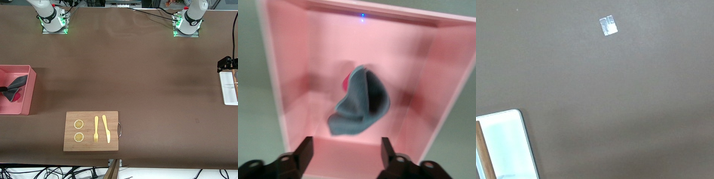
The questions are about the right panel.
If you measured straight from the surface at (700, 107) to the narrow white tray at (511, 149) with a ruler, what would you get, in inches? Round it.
14 in

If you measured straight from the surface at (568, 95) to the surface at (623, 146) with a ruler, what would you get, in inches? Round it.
5 in

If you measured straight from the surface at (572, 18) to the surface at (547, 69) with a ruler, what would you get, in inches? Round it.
4 in

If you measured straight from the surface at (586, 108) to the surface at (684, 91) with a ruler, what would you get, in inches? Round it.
7 in

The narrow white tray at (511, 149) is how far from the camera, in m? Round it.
0.56 m

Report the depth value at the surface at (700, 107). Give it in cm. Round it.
50 cm

